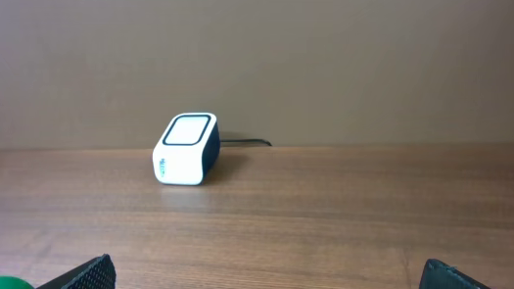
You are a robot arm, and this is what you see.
- To center the round green lid on the gripper's axis, what sideways and vertical motion is required?
- left 22.4 cm / down 14.2 cm
- how far do the fingers have to go forward to get to the round green lid
- 12.7 cm
